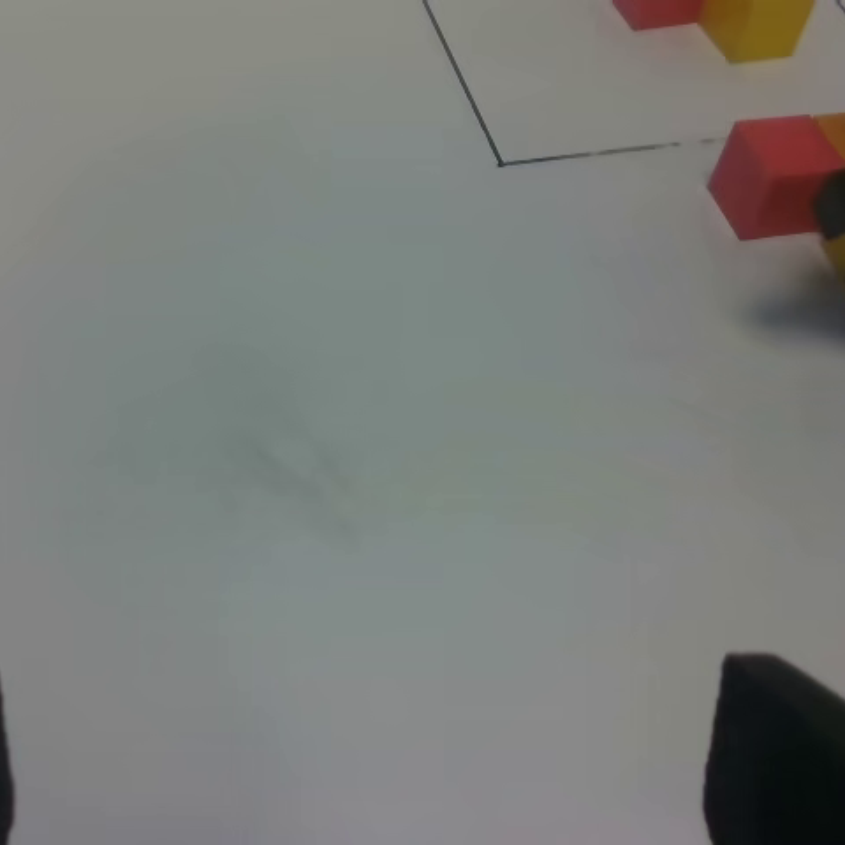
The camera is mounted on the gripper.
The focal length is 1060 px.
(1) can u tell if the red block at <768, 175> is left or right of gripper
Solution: Right, judging by the image.
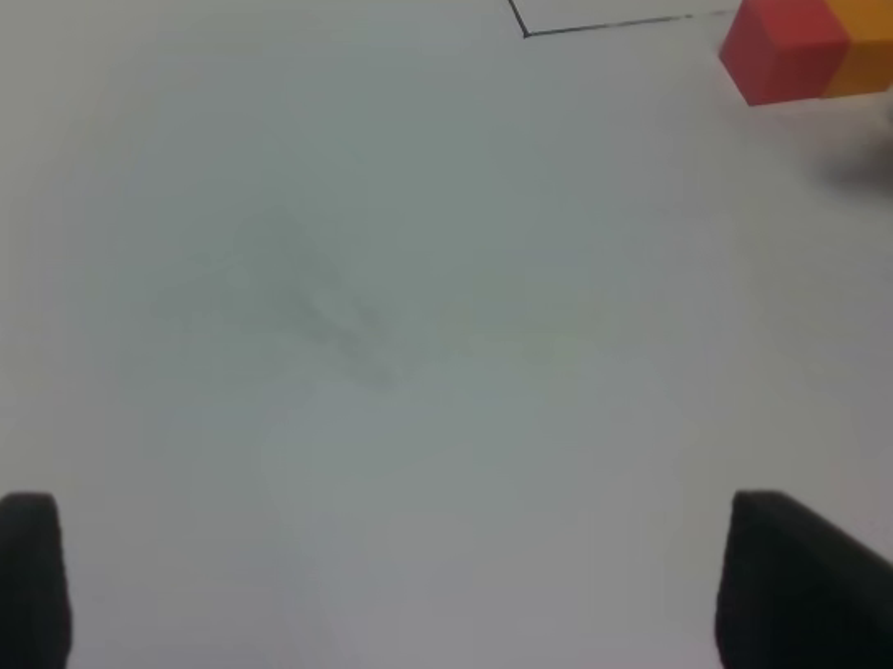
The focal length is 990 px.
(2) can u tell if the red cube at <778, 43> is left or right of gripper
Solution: Right, judging by the image.
